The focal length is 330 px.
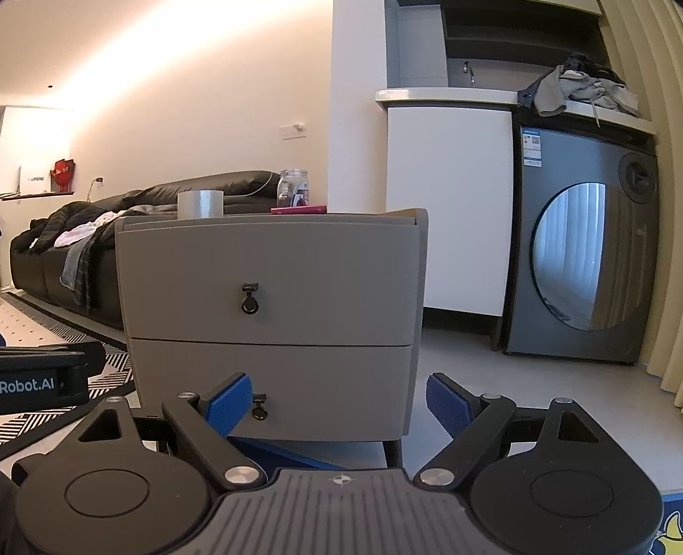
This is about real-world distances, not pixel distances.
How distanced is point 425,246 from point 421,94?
902mm

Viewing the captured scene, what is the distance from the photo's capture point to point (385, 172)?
1.259 m

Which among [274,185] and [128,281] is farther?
[274,185]

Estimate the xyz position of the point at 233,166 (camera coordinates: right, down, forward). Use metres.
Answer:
(-0.729, -0.766, 2.072)

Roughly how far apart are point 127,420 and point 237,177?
71.18 inches

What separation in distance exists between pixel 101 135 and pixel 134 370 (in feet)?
11.907

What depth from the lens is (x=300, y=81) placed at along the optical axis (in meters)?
1.814

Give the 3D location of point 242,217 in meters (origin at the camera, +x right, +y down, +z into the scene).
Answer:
(-0.124, -0.077, 0.401)

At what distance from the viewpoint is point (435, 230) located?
112.2cm

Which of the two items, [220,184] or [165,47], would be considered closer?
[220,184]

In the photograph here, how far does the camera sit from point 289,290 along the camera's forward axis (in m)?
0.400

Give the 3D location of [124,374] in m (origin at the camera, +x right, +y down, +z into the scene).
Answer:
(-0.663, 0.283, 0.818)

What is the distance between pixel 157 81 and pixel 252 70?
1.130 metres

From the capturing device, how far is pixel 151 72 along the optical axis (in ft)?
7.353

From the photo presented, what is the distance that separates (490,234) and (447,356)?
44.8 centimetres

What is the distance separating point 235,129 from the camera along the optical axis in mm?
2029

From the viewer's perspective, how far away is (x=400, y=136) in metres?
1.109

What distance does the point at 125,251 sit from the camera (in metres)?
0.387

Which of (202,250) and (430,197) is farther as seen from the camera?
(430,197)

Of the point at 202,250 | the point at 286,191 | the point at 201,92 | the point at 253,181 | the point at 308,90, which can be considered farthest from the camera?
the point at 201,92

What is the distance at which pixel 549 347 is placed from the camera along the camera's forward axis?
38.49 inches

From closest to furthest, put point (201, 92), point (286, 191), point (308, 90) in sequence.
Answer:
point (286, 191)
point (308, 90)
point (201, 92)

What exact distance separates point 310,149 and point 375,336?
1695mm
